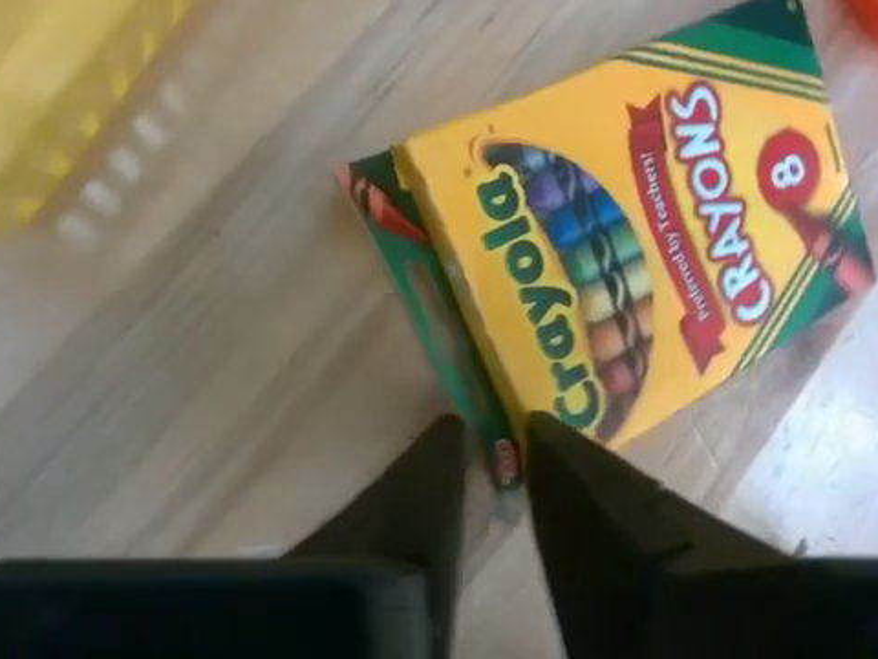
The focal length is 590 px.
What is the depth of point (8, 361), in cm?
9.0
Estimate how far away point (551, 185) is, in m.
0.10
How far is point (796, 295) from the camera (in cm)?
12.4
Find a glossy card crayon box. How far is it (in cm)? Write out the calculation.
Location: (635, 202)
Opposite edges: (588, 70), (714, 384)
Size in pixels = sqrt((714 - 588)^2 + (384 - 70)^2) = 338 px
True size: about 6.5 cm
Depth = focal length * true size / size in pixels = 590 * 6.5 / 338 = 11.3 cm
